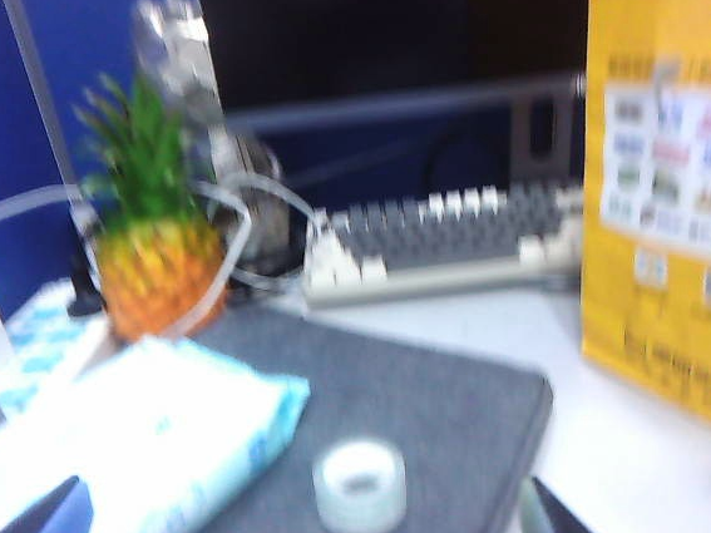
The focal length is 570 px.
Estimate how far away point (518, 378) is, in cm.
36.6
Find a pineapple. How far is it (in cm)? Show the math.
Pixel: (159, 247)
Opposite edges: (130, 96), (171, 323)
Size in the image = √((171 - 130)² + (323 - 96)²) = 231 px
Physical size ≈ 17.8 cm
Depth = focal length · physical size / size in the image = 570 · 17.8 / 231 = 43.9 cm
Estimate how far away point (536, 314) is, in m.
0.480
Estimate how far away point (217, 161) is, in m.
0.541
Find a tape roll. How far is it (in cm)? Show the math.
Pixel: (360, 474)
Opposite edges: (315, 489), (405, 489)
Size in the image = 405 - 315 = 90 px
Physical size ≈ 4.5 cm
Depth = focal length · physical size / size in the image = 570 · 4.5 / 90 = 28.5 cm
